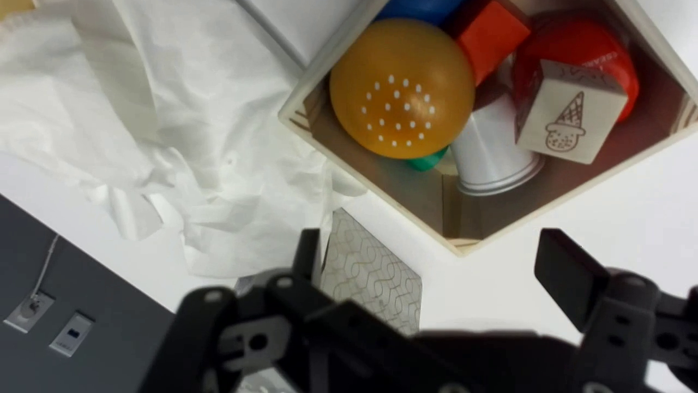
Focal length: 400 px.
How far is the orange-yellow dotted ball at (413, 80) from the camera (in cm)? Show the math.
Real size: about 6.5 cm
Endpoints: (357, 143), (451, 38)
Size in pixels = sqrt((451 - 357)^2 + (143 - 38)^2) = 141 px
Depth = focal length * real size / size in pixels = 400 * 6.5 / 141 = 18.4 cm
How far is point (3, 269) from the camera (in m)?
1.239
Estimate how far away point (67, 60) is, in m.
0.189
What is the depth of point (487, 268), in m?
0.332
